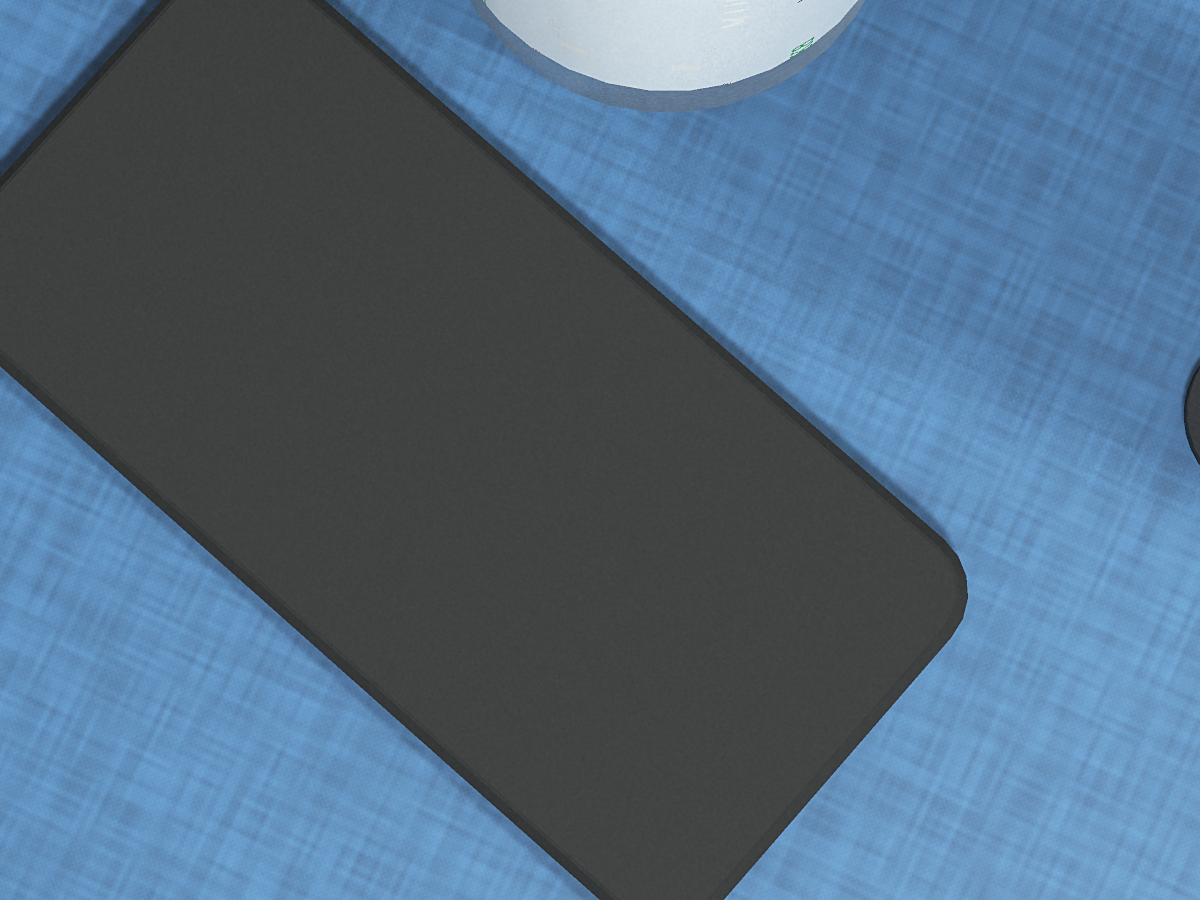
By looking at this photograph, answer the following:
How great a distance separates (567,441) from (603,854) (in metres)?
0.059

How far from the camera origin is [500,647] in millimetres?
392

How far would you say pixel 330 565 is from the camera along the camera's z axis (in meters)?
0.393

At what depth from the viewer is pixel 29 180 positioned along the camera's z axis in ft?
1.305

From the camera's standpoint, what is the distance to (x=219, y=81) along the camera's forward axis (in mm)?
399

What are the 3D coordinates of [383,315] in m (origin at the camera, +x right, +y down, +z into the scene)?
(-0.031, -0.019, 0.396)

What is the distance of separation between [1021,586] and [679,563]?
51mm

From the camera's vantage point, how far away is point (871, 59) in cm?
40.8

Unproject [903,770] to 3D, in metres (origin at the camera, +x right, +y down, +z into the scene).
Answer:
(0.044, 0.047, 0.398)

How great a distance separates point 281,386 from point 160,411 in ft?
0.058

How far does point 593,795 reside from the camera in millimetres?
390

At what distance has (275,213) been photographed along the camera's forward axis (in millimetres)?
397

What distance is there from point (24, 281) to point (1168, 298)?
168mm

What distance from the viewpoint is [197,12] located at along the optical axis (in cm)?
40.0

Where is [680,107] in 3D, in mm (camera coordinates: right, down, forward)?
(12, -51, 404)

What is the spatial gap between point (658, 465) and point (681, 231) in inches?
1.44

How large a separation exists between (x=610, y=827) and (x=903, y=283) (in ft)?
0.298

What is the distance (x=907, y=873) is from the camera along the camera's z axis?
397 mm
